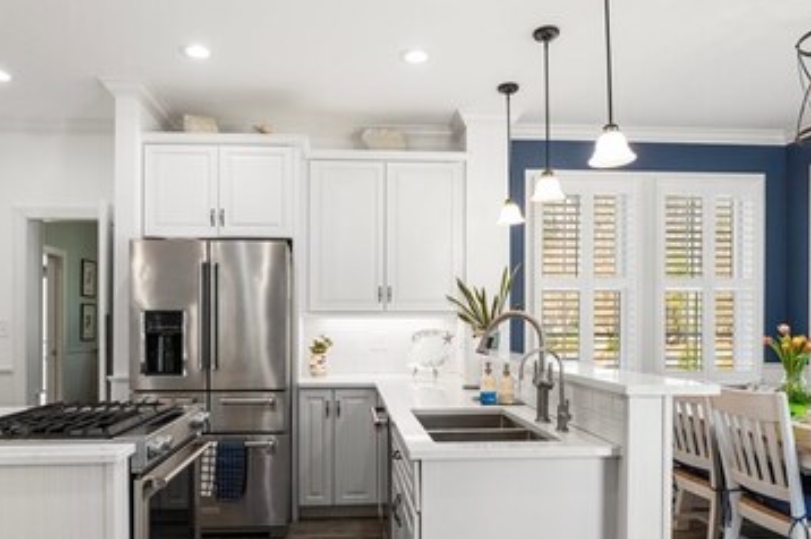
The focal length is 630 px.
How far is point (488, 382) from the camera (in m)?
2.929
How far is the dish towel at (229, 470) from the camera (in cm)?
379.5
